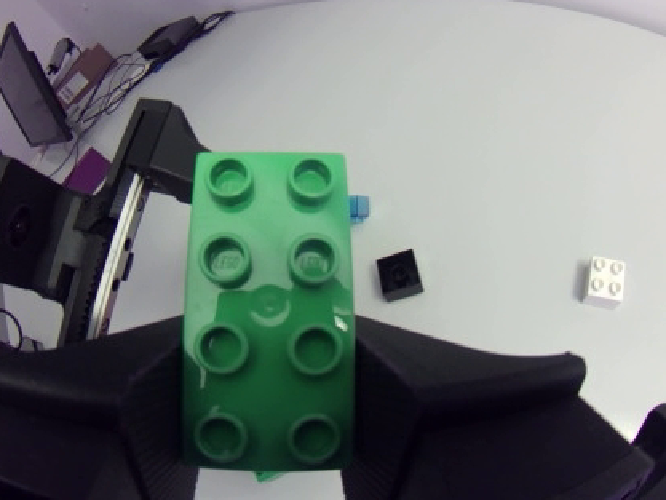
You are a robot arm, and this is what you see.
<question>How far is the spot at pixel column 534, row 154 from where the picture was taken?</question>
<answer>30.1 centimeters</answer>
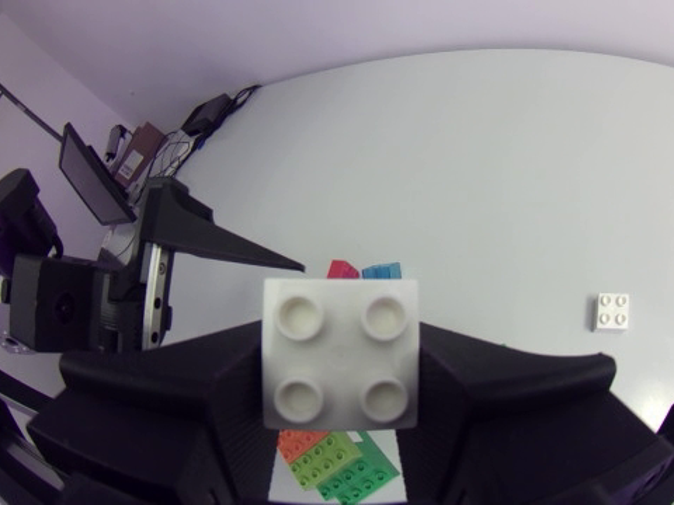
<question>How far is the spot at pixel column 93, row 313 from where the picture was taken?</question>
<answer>13.0 centimeters</answer>
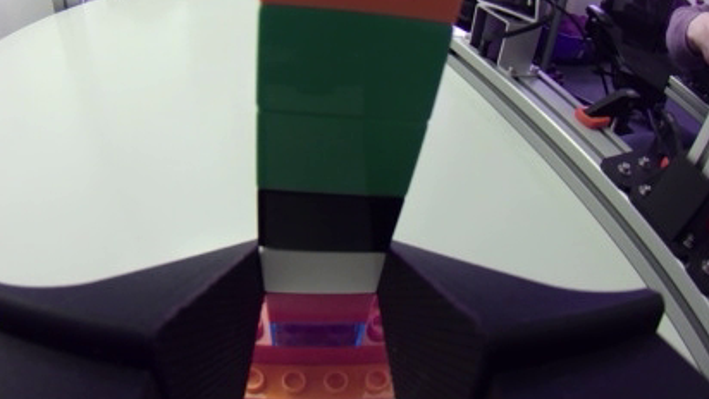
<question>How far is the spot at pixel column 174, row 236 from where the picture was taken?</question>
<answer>25.2 centimeters</answer>
